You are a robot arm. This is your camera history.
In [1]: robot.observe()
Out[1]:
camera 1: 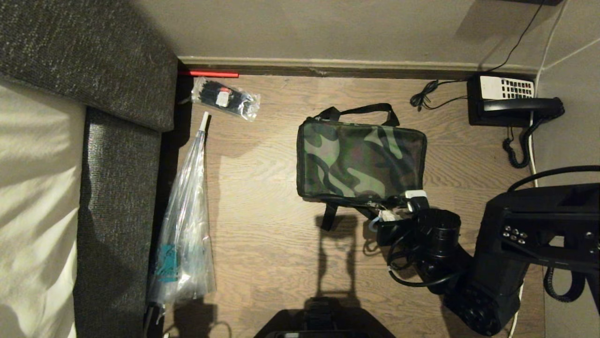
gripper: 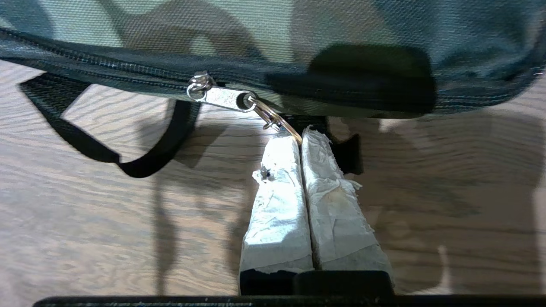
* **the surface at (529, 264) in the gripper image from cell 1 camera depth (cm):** 29
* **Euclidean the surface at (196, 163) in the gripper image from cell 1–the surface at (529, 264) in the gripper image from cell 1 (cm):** 37
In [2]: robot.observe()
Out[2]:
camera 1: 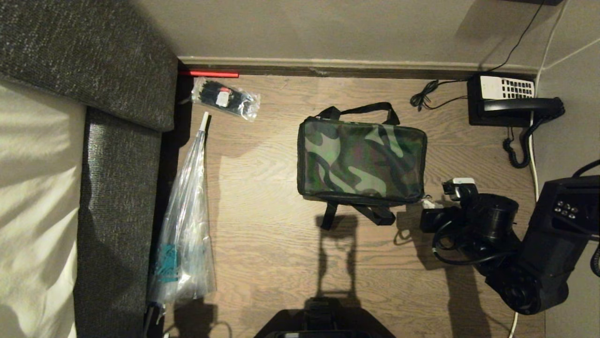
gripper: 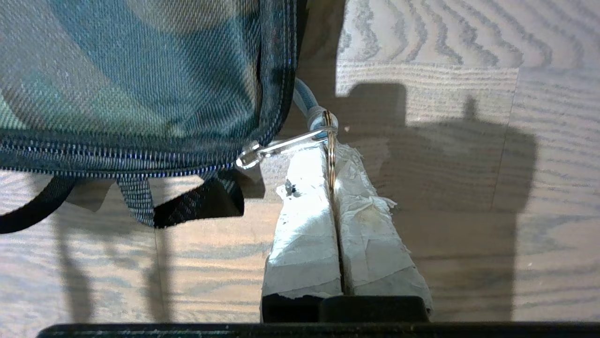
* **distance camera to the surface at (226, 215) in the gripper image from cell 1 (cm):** 31
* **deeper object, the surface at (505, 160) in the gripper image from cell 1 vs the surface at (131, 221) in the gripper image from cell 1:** surface at (131, 221) in the gripper image from cell 1
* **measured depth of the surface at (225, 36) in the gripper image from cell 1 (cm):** 11
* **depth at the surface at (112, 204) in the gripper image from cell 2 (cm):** 29
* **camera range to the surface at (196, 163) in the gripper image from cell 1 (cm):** 30
